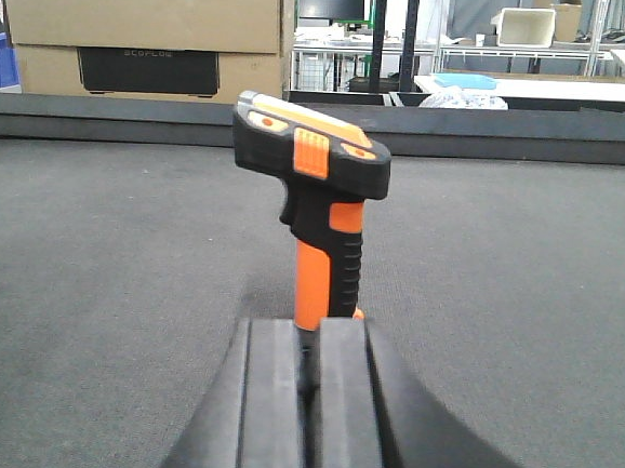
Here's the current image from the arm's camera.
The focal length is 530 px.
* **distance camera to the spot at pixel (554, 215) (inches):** 27.4
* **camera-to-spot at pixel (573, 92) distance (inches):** 93.1
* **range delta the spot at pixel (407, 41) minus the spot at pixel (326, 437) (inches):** 77.9
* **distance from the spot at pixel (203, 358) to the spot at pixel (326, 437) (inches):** 12.9
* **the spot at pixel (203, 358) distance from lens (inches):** 15.4
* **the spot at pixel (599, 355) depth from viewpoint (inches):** 16.2
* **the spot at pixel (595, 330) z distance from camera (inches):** 17.5
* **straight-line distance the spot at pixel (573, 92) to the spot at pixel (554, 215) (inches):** 77.3
